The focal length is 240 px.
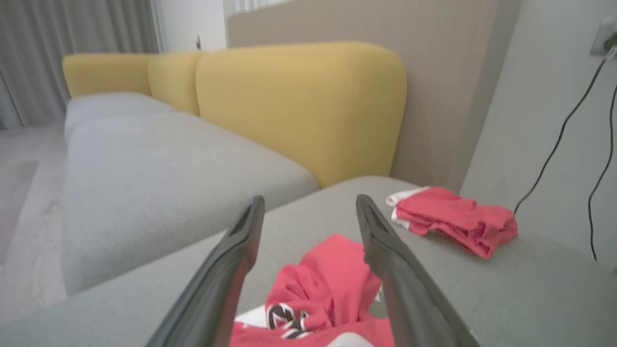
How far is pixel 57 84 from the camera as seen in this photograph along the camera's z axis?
7.684 ft

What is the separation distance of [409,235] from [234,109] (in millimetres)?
935

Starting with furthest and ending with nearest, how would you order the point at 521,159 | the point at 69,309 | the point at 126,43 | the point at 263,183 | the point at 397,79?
the point at 126,43, the point at 521,159, the point at 397,79, the point at 263,183, the point at 69,309

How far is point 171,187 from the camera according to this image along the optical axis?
1.634ft

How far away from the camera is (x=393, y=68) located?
26.01 inches

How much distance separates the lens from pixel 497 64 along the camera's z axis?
0.714 m

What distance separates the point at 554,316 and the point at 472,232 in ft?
0.397

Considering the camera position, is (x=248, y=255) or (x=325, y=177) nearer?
(x=248, y=255)

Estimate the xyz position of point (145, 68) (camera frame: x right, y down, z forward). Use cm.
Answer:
(-147.8, -104.3, 207.4)

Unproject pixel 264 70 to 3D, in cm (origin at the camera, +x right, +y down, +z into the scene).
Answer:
(-15.4, -39.8, 81.9)

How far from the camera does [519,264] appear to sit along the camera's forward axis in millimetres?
320

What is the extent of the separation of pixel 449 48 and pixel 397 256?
810 mm

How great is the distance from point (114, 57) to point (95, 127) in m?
1.586

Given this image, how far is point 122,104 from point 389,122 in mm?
1589

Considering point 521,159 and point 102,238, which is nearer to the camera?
point 102,238

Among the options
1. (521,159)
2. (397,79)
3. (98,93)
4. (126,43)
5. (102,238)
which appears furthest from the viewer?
(126,43)

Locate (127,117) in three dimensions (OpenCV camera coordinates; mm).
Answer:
(-843, -307, 1062)

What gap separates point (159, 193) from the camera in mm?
479

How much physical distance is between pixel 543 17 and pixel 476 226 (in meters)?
0.823

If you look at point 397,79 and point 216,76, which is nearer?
point 397,79

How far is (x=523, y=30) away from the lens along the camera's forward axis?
70.4 centimetres

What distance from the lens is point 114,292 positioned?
25.4cm

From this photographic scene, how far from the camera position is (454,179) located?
83.4cm
